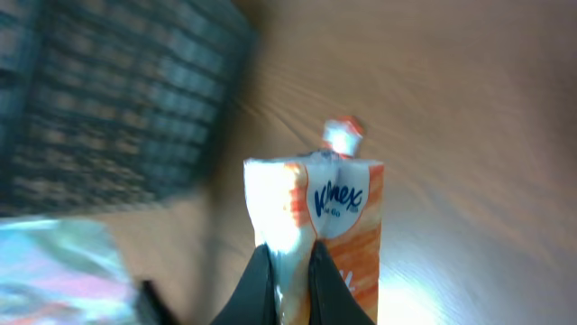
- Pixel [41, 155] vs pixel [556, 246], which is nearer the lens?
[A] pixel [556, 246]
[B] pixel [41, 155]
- [A]
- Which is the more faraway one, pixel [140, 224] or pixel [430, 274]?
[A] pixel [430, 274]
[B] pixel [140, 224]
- [B]
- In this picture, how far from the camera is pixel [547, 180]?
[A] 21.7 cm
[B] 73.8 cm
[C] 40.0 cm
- [A]
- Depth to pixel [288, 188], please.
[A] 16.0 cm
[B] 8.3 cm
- [B]
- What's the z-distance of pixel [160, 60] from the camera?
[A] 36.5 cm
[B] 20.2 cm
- [A]
